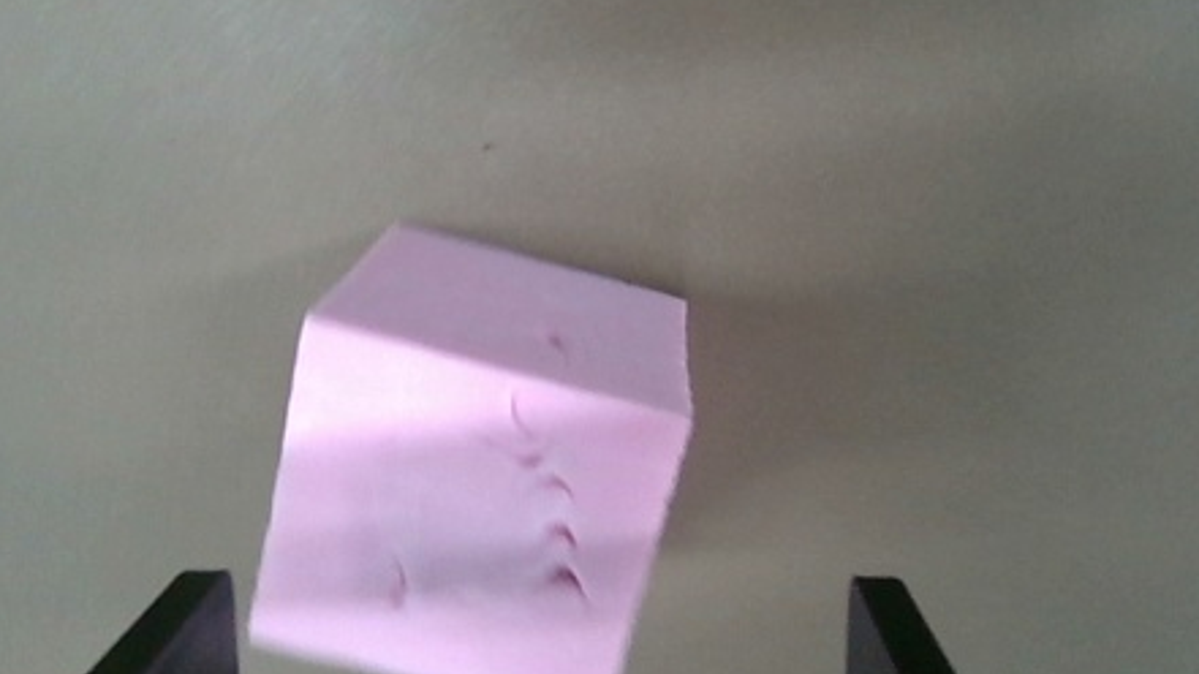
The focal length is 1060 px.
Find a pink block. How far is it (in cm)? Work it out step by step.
Pixel: (485, 425)
Edges: (287, 423), (660, 521)
Apparent size = √((660 − 287)² + (521 − 423)²) = 386 px
Real size ≈ 6.2 cm
Depth = focal length × real size ÷ apparent size = 1060 × 6.2 ÷ 386 = 17.0 cm
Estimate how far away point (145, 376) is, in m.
0.232
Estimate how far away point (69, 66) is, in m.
0.215
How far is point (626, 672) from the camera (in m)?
0.243
